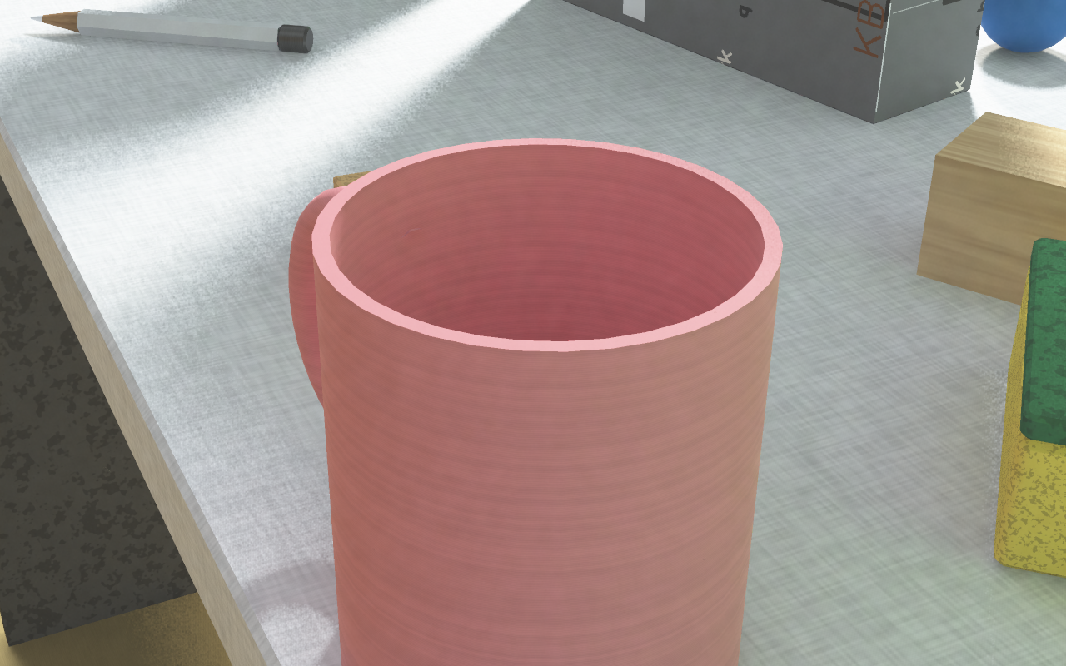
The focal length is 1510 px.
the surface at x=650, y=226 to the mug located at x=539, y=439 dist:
0.07 metres
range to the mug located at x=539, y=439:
0.23 metres
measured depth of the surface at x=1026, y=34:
0.59 metres
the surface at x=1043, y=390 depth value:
0.31 metres
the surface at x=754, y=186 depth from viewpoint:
0.49 metres
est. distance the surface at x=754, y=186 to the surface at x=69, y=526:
0.88 metres
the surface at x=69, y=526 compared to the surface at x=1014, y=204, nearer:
the surface at x=1014, y=204
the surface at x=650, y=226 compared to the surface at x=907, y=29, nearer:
the surface at x=650, y=226
